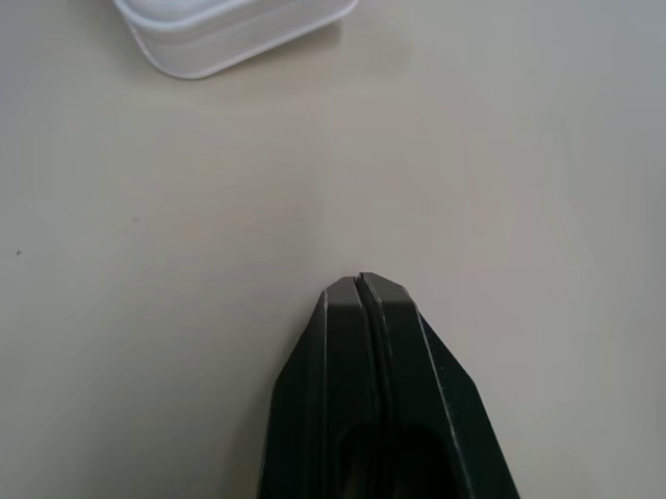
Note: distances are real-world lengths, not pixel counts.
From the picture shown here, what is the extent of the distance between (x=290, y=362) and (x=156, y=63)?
8.9 centimetres

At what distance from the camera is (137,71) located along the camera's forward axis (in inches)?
4.56

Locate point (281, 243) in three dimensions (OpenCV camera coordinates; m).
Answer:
(-0.011, -0.001, 0.102)

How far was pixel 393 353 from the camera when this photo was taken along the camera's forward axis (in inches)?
2.50

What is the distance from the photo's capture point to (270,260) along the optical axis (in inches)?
3.94

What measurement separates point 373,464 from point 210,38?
9.9 cm

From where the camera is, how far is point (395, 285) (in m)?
0.08

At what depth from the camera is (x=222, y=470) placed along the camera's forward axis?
7.9 cm

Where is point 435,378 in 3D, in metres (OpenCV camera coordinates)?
(0.016, 0.019, 0.061)

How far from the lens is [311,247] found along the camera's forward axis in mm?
103

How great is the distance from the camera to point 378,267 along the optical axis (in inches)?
4.01

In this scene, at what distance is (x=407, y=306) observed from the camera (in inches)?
2.84

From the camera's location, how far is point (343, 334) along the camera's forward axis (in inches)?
2.64

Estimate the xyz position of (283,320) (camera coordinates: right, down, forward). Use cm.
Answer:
(-1.0, 1.6, 9.4)
